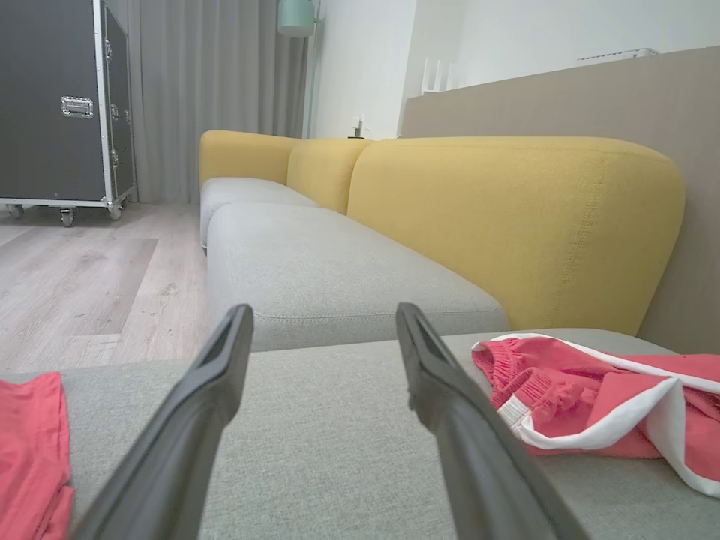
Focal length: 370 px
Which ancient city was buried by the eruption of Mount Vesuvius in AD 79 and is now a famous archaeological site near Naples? Pompeii
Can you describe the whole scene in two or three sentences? The view is of an indoor room with a pale wood-look floor and a long sofa with grey seats and yellow backs. Red fabric lies on the grey surface at the left and right, with dark gripper fingers between them. In the background are a large black case on wheels, grey curtains and a pale green lamp.
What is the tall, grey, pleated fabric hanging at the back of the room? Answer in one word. Curtain
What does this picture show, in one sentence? A two-fingered gripper reaches over a grey seat with red clothing on it, with a yellow and grey sofa stretching into the room behind.
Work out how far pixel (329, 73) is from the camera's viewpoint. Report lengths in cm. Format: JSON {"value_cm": 281}
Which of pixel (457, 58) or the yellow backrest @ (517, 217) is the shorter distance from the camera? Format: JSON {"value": "yellow backrest @ (517, 217)"}
